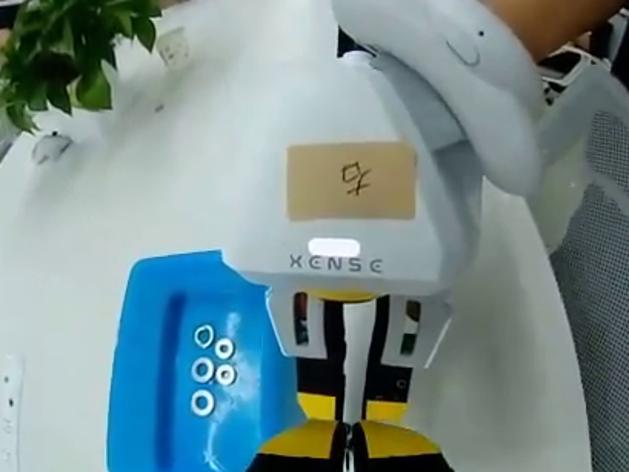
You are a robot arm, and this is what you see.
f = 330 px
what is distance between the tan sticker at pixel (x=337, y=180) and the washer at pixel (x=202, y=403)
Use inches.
About 8.6 inches
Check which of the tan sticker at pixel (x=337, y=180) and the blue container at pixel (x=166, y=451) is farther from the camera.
The blue container
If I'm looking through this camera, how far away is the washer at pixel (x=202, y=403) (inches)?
About 8.4 inches
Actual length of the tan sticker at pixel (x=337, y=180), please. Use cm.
About 2.5 centimeters
